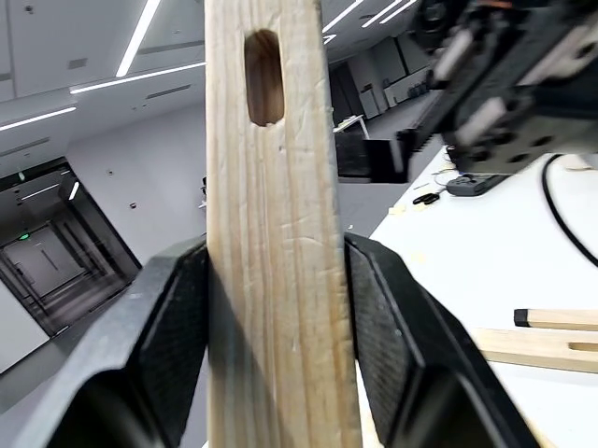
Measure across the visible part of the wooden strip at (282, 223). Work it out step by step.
Real size ≈ 3.9 cm
Edges: (208, 224), (339, 223)
Apparent size = √((339 − 208)² + (224 − 223)²) = 131 px
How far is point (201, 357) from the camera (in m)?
0.077
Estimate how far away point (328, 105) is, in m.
0.089
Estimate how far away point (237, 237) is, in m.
0.083
